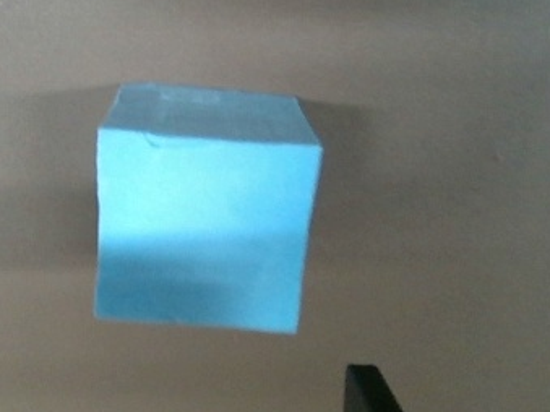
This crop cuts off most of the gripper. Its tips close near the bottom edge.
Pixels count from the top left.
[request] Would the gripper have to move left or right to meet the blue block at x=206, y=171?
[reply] right
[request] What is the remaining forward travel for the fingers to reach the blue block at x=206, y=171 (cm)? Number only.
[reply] 0.7
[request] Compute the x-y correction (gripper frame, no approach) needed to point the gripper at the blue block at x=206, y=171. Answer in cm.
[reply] right 1.2 and up 6.0
